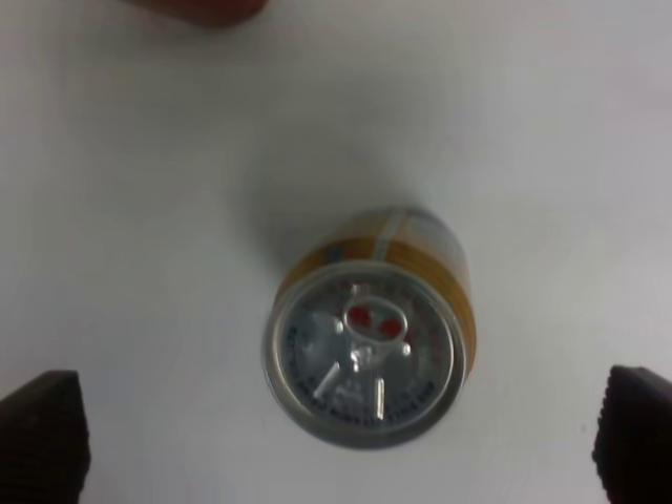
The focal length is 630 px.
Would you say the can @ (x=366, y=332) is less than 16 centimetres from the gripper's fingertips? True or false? true
